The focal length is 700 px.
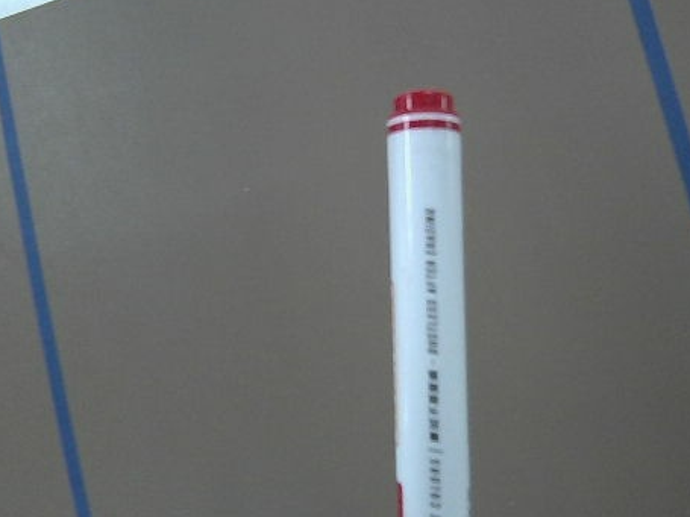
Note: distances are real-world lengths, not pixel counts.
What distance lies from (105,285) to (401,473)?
0.365 metres

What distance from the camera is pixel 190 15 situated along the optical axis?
445 mm

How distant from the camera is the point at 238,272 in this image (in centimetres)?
43.2

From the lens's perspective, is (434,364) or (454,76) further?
(454,76)

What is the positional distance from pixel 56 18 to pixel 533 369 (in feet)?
1.228

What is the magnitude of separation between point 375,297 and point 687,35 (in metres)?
0.224

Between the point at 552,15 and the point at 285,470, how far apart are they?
304mm

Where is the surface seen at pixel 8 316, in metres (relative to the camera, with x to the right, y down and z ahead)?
(-0.219, 0.038, 0.473)

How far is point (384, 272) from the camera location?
408 mm

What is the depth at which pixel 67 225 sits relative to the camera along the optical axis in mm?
463

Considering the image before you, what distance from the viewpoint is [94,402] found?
454 millimetres

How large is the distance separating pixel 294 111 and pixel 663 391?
10.33 inches

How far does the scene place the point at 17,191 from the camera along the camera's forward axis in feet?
1.554

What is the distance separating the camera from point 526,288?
0.387m

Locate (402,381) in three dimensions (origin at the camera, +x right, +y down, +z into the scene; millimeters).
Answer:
(10, 22, 127)

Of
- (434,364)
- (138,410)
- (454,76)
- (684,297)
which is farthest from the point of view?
(138,410)

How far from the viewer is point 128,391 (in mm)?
449

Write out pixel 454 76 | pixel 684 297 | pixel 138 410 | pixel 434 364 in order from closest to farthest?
pixel 434 364 → pixel 684 297 → pixel 454 76 → pixel 138 410

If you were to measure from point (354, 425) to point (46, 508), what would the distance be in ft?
0.696

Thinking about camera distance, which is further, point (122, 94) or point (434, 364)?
point (122, 94)

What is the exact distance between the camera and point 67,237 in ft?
1.519

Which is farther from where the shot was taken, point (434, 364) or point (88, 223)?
point (88, 223)

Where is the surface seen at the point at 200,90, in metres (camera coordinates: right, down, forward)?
(-0.089, -0.104, 0.442)
